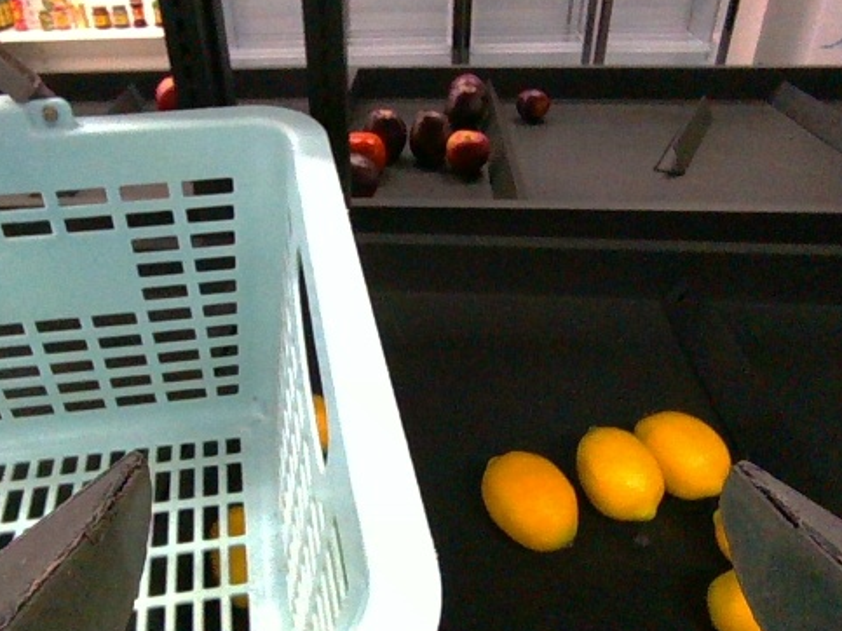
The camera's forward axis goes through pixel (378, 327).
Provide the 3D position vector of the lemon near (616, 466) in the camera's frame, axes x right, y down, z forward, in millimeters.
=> [194, 114, 567]
